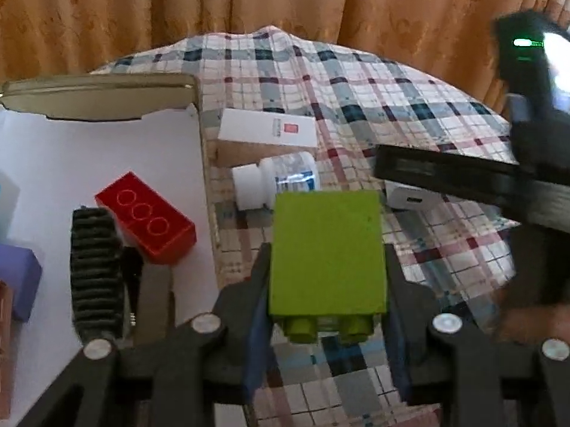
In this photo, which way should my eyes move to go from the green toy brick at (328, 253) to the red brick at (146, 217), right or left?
left

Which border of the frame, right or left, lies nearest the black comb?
left

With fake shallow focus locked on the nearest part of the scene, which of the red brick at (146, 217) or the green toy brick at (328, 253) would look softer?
the red brick

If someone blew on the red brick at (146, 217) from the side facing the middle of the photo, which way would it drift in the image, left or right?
left

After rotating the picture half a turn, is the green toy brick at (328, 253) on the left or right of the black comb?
left

